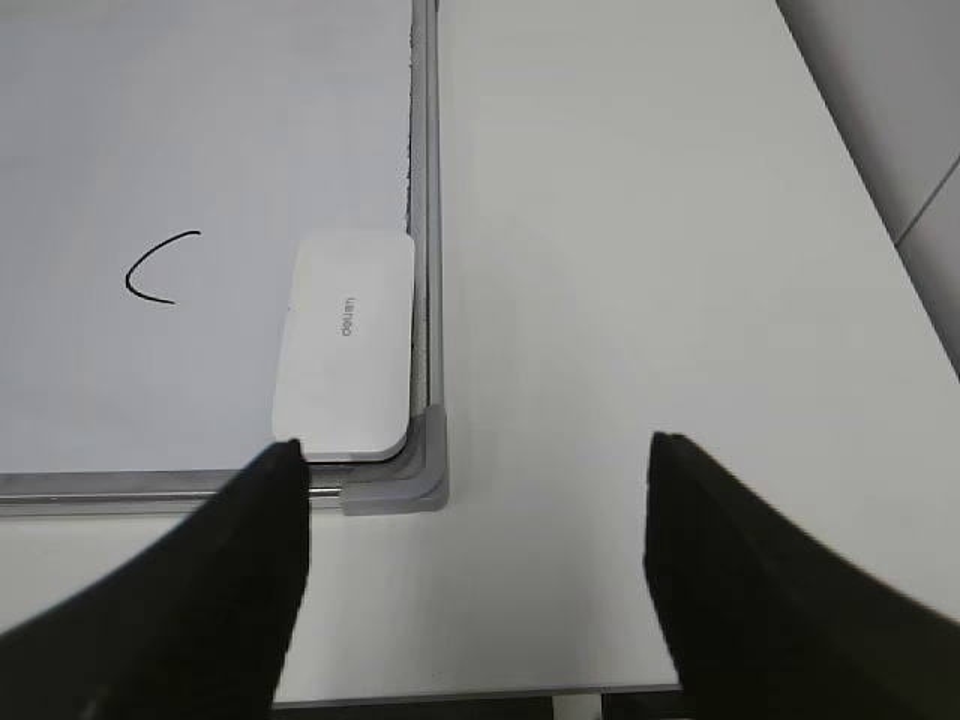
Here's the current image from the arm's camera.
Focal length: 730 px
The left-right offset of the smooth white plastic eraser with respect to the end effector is 5.8 cm left.
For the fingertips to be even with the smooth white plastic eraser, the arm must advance 19.5 cm.
